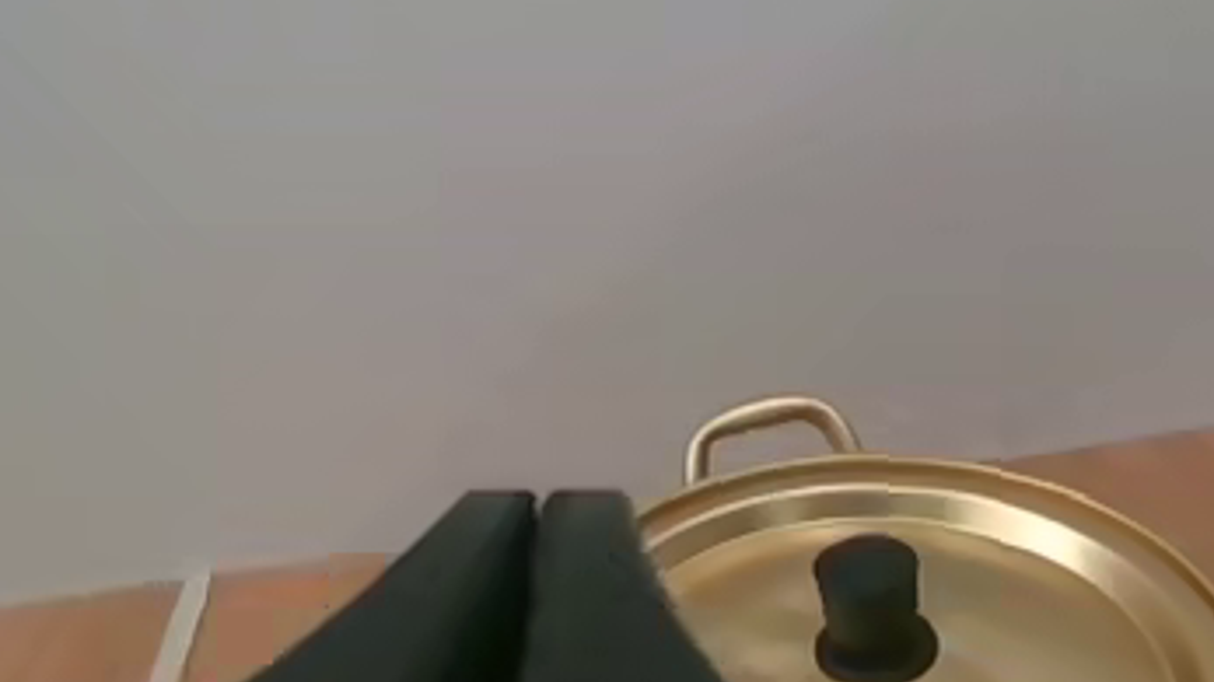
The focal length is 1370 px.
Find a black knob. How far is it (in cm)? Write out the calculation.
Position in the image: (879, 645)
Edge pixels: (825, 612), (920, 608)
Span in the image = sqrt((920 - 825)^2 + (612 - 608)^2) = 95 px
True span ≈ 2.1 cm
Depth = focal length * true span / span in the image = 1370 * 2.1 / 95 = 30.3 cm
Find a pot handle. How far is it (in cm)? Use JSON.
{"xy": [778, 410], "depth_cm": 40.2}
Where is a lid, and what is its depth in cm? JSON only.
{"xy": [988, 652], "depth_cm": 30.9}
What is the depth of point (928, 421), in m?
0.522
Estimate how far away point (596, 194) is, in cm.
47.9
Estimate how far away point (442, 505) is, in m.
0.513
